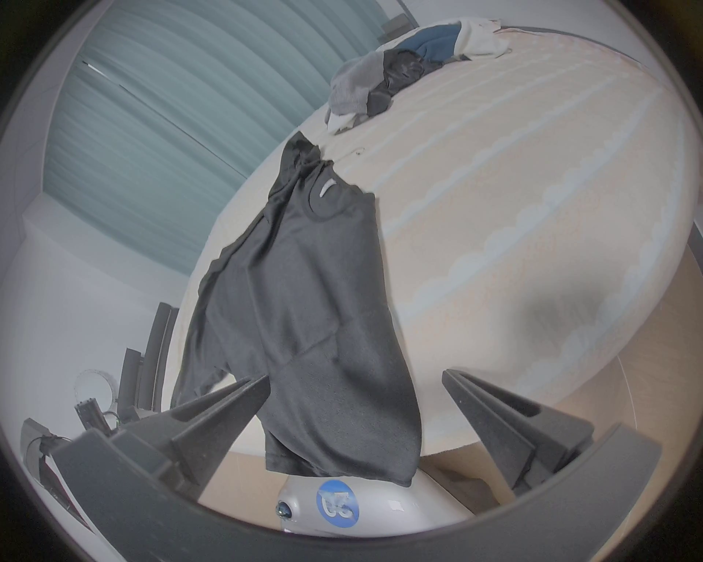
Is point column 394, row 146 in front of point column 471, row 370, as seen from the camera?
No
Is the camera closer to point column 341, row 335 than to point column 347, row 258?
Yes
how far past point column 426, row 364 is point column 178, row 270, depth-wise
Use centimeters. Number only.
180.6
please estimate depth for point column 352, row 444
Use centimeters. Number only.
10.0
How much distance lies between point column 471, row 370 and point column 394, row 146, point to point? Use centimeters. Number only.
25.7
